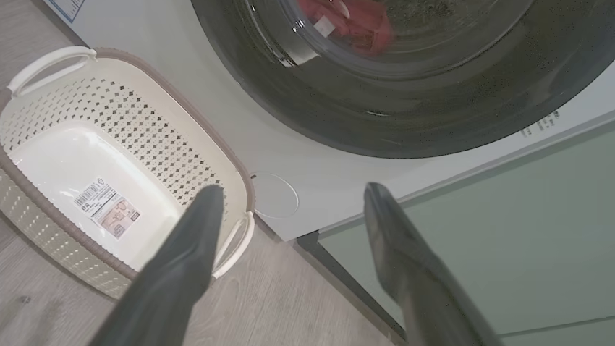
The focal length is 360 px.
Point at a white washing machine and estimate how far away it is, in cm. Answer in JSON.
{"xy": [540, 14], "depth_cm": 37.5}
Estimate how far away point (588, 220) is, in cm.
55.0
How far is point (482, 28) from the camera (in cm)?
43.9
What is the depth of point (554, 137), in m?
0.490
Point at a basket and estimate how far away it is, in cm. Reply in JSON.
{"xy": [106, 153], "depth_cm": 56.8}
